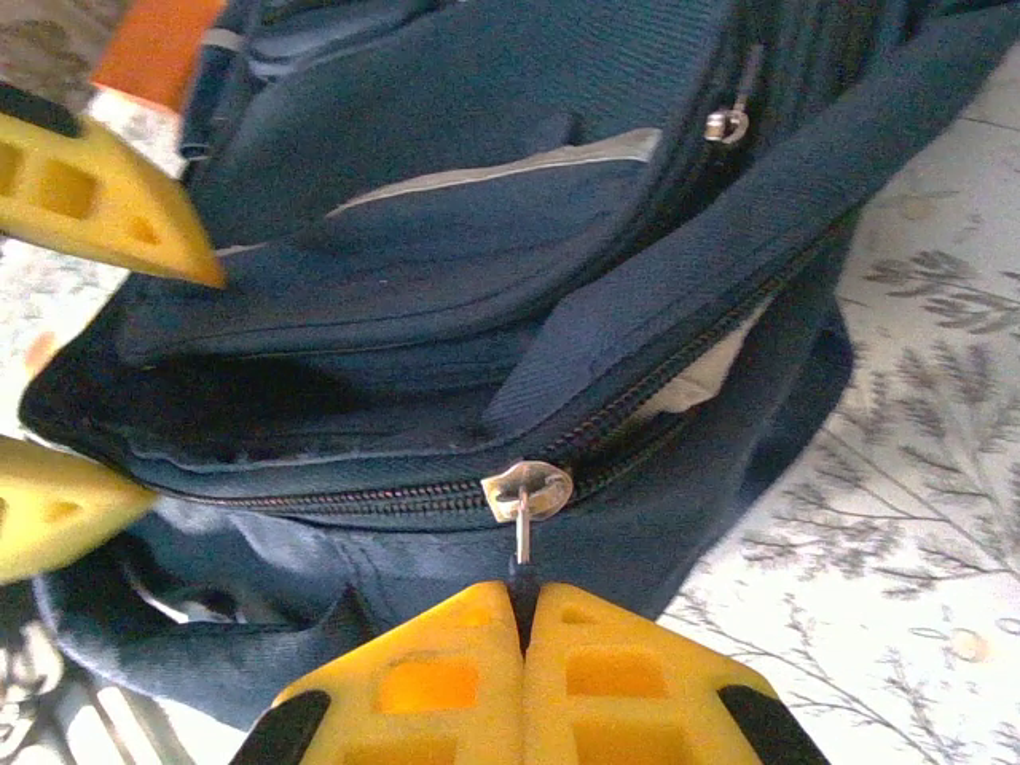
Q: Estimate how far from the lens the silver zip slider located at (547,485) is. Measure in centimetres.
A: I'd say 9.5 centimetres.
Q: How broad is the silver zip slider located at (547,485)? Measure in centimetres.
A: roughly 1.3 centimetres
